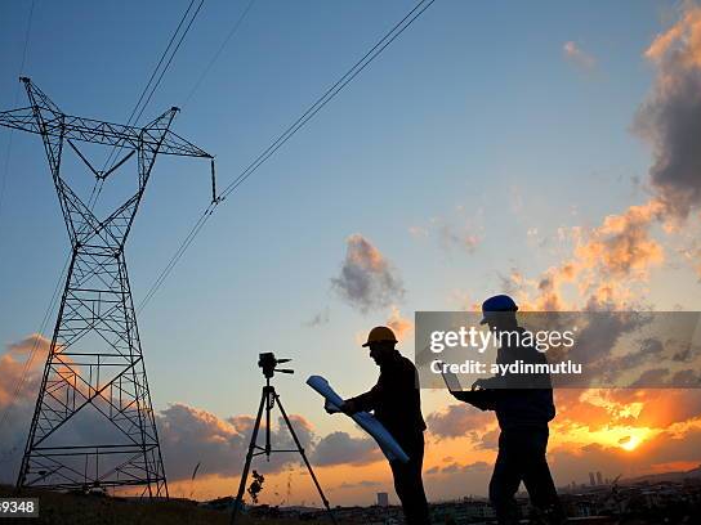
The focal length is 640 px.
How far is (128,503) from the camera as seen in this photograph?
49.8 ft

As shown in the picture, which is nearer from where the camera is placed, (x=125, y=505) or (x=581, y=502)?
(x=581, y=502)

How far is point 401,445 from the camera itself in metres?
7.40

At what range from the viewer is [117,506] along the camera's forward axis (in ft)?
44.6

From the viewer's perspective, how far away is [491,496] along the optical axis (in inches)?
242

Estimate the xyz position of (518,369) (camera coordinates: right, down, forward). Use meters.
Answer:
(1.61, 1.04, 6.18)

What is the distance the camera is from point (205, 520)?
1115cm

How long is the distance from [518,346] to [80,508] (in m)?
9.15

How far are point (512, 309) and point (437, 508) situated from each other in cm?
795

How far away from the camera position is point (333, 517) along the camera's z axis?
9735 mm

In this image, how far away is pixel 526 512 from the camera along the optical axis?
6190 millimetres

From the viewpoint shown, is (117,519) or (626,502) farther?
(117,519)

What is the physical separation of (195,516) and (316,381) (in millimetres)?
5495

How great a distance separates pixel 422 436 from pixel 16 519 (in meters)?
5.99

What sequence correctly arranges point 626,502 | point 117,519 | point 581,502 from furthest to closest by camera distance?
point 117,519 > point 581,502 > point 626,502

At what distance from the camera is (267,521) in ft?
40.2

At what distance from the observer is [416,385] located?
7.76 meters

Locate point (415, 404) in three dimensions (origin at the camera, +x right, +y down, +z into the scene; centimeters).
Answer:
(77, 169, 761)

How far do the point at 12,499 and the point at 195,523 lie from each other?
3.65 metres

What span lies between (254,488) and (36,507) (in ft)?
18.8

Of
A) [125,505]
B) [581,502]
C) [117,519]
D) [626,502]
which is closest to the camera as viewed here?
[626,502]

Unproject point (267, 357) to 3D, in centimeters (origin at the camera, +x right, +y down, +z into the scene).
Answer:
(-134, 155, 1038)
